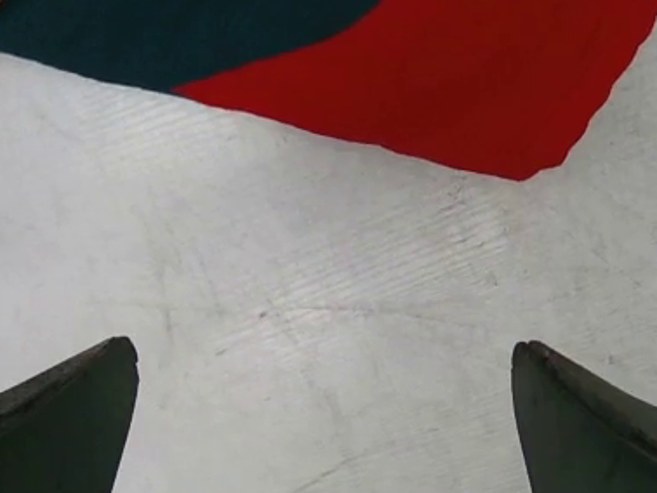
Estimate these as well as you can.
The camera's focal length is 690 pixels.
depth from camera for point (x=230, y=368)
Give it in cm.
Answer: It's 35 cm away.
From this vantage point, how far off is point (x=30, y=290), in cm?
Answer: Depth: 34 cm.
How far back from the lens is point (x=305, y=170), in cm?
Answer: The camera is 31 cm from point (x=305, y=170).
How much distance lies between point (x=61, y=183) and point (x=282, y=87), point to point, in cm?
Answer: Around 11 cm, point to point.
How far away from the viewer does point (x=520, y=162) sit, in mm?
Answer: I'd estimate 303 mm.
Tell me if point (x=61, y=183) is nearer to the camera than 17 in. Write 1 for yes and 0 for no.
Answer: 1
